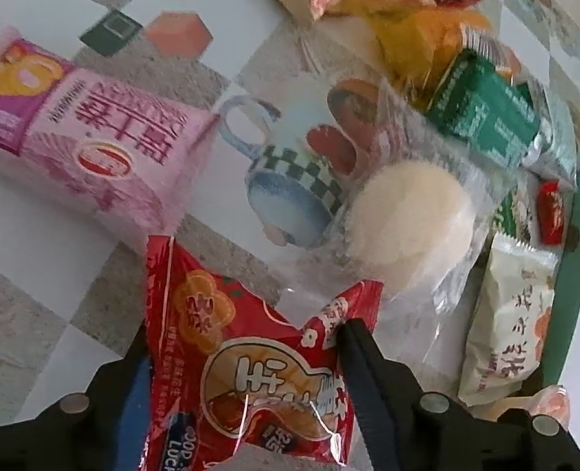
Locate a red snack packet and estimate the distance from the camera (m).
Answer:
(252,364), 0.102 m

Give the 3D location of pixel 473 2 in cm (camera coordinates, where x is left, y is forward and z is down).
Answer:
(-12.7, 21.3, -15.3)

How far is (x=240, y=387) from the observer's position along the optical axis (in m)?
0.101

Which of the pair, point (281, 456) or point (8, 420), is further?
point (281, 456)

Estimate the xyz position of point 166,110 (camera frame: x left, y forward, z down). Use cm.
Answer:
(4.2, 12.7, -4.3)

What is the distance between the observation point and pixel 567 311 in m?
0.204

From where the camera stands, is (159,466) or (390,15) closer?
(159,466)

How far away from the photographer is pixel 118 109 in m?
0.116

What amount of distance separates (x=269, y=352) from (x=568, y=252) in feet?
0.793

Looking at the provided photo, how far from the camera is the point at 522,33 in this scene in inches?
10.83

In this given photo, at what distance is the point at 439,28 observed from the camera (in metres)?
0.170

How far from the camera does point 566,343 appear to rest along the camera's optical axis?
0.189 meters

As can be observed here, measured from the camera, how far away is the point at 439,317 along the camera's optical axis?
189mm

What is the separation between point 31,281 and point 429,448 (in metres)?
0.140

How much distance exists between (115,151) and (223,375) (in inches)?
2.91

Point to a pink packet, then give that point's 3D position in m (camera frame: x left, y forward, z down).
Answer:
(77,144), at (0.065, 0.107, -0.028)

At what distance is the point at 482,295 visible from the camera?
184 mm

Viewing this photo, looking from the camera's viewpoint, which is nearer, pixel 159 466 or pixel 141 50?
pixel 159 466

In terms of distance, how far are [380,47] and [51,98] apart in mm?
174
